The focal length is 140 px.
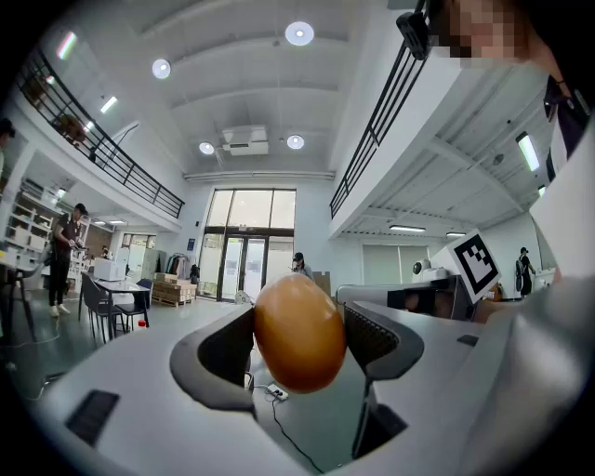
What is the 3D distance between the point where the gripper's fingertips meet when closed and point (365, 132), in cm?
298.4

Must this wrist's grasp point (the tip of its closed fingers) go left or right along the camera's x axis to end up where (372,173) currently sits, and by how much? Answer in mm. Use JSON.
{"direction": "right", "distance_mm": 1092}

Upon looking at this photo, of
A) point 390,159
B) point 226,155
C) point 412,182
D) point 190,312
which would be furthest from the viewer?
point 226,155

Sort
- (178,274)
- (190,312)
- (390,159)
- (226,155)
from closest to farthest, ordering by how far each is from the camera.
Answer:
1. (390,159)
2. (190,312)
3. (178,274)
4. (226,155)

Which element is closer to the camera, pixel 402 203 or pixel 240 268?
pixel 402 203

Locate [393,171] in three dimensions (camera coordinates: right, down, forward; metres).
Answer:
(1.157, -0.781, 1.430)

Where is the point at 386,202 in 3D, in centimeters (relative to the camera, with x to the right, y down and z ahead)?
(174.4, -66.5, 249.1)

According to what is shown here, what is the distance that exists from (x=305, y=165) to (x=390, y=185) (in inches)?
146.69

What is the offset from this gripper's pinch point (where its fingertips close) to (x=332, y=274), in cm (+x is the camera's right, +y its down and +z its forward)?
(102.9, 115.6, 405.3)

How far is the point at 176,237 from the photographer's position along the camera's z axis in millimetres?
4160

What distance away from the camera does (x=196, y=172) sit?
4.741m

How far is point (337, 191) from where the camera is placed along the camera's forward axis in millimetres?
3907

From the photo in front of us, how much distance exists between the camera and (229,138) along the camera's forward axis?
3548 millimetres

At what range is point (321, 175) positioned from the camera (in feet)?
15.692

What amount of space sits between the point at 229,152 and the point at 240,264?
420.2 cm

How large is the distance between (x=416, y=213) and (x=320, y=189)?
3.245 metres

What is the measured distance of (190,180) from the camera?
183.62 inches

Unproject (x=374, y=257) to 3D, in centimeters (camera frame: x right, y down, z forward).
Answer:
(257.1, 73.4, 441.0)

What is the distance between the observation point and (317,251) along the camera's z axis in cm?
435.0

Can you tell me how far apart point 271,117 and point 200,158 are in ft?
11.568

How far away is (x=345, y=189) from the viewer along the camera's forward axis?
337.7 cm

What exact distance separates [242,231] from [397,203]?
14.947 feet

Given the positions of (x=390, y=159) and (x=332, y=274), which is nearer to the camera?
(x=390, y=159)

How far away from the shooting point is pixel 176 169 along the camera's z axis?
390.7 centimetres

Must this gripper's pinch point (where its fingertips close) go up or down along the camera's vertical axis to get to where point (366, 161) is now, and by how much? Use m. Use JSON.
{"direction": "up", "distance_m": 1.451}

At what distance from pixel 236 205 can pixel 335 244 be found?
12.477ft

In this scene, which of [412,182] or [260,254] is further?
[260,254]
